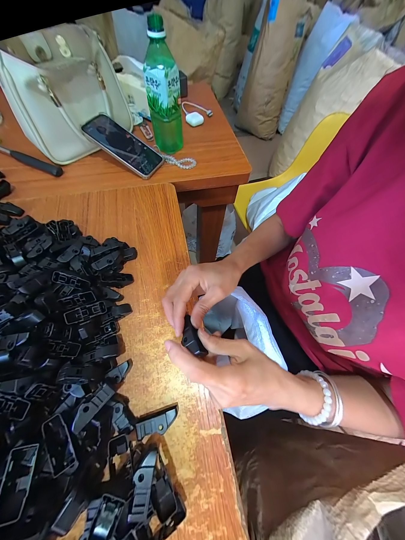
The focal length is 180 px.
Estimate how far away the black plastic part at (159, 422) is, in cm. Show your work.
Edges: (135, 429), (177, 413)
True size ~ 5.6 cm
Apparent size = sqrt((177 - 135)**2 + (429 - 413)**2) = 45 px
Depth = focal length * true size / apparent size = 180 * 5.6 / 45 = 22.4 cm
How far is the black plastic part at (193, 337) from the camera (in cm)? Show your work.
Edges: (185, 315), (205, 356)
True size ~ 5.3 cm
Apparent size = sqrt((205 - 185)**2 + (356 - 315)**2) = 46 px
Depth = focal length * true size / apparent size = 180 * 5.3 / 46 = 20.7 cm
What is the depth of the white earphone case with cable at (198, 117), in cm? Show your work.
Edges: (183, 112), (212, 112)
True size ~ 8.9 cm
Apparent size = 212 - 183 = 29 px
Depth = focal length * true size / apparent size = 180 * 8.9 / 29 = 55.2 cm
